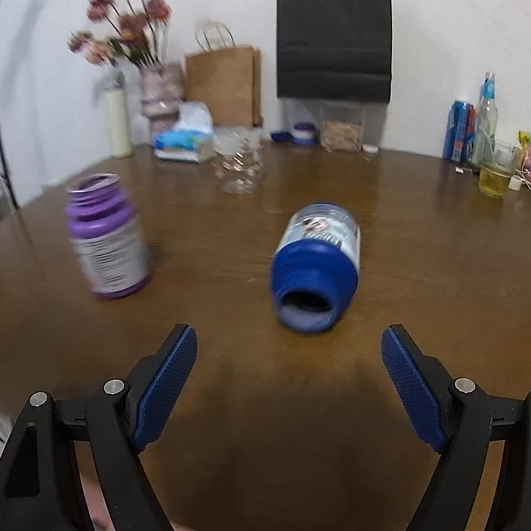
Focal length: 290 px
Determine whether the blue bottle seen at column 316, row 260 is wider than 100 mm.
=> no
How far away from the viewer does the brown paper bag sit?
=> 637 mm
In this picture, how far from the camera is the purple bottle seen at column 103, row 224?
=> 193 mm
